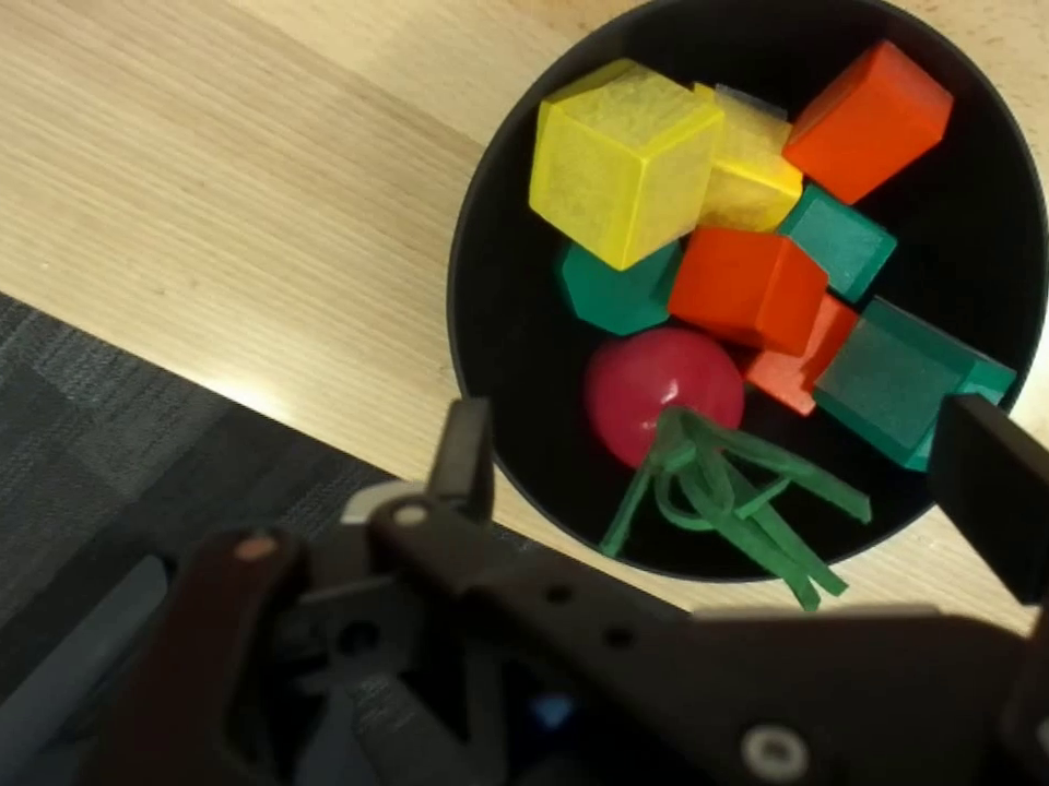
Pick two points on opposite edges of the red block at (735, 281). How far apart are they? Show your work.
True span ≈ 4.2 cm
Edges: (682, 263), (817, 309)
Span in pixels = √((817 - 682)² + (309 - 263)²) = 143 px
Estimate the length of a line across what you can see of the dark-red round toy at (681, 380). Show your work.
True span ≈ 5.1 cm
Edges: (588, 418), (733, 360)
Span in pixels = √((733 - 588)² + (418 - 360)²) = 156 px
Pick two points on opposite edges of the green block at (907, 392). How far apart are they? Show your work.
True span ≈ 3.9 cm
Edges: (873, 446), (946, 333)
Span in pixels = √((946 - 873)² + (446 - 333)²) = 135 px
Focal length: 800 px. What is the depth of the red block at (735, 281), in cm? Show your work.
Depth = focal length × true span / span in pixels = 800 × 4.2 / 143 = 23.5 cm
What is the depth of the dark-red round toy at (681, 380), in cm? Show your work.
Depth = focal length × true span / span in pixels = 800 × 5.1 / 156 = 26.2 cm
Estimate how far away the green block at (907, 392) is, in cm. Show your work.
Depth = focal length × true span / span in pixels = 800 × 3.9 / 135 = 23.1 cm
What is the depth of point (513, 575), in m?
0.092
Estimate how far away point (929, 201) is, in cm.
25.0
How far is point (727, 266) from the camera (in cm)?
23.2
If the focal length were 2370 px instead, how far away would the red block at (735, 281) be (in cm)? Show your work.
Depth = focal length × true span / span in pixels = 2370 × 4.2 / 143 = 69.6 cm
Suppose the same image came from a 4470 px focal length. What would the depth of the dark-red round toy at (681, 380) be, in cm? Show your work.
Depth = focal length × true span / span in pixels = 4470 × 5.1 / 156 = 146.1 cm
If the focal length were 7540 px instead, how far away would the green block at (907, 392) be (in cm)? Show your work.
Depth = focal length × true span / span in pixels = 7540 × 3.9 / 135 = 217.8 cm
